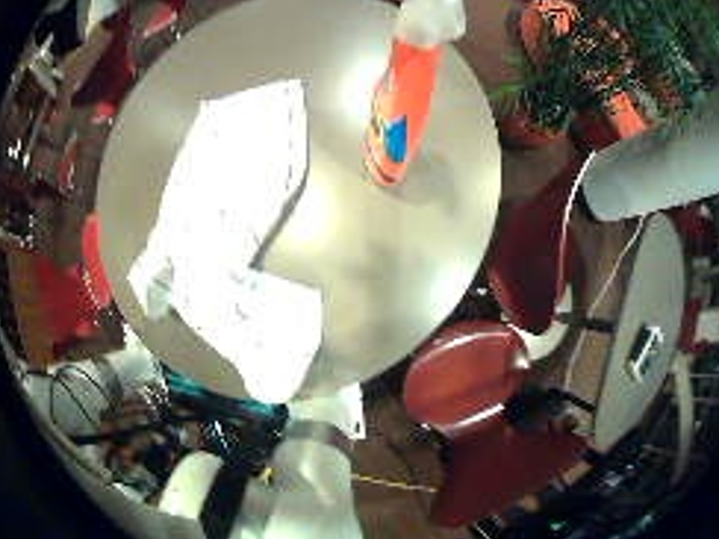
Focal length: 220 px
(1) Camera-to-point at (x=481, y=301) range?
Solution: 111.7 centimetres.
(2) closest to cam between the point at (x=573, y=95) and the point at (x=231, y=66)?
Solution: The point at (x=231, y=66).
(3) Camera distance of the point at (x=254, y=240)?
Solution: 30.4 centimetres.
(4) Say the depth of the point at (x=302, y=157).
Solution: 30.9 centimetres.
